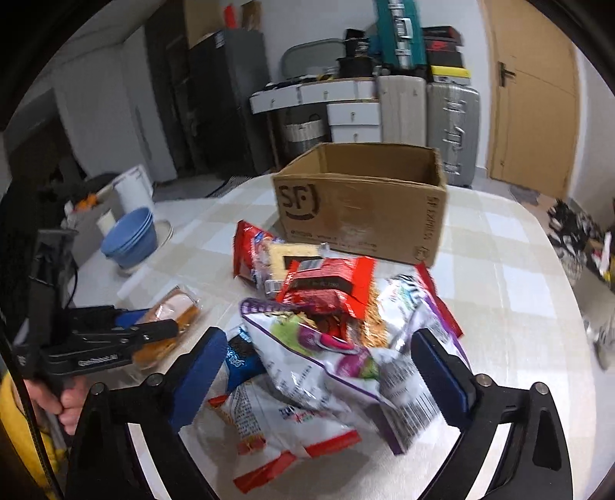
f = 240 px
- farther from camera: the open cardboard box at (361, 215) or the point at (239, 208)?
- the point at (239, 208)
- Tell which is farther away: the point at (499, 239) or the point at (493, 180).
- the point at (493, 180)
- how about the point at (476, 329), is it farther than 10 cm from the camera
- yes
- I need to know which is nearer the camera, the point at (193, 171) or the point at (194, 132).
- the point at (194, 132)
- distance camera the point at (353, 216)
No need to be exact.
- about 27 cm
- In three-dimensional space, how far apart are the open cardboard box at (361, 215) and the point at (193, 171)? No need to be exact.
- about 301 cm
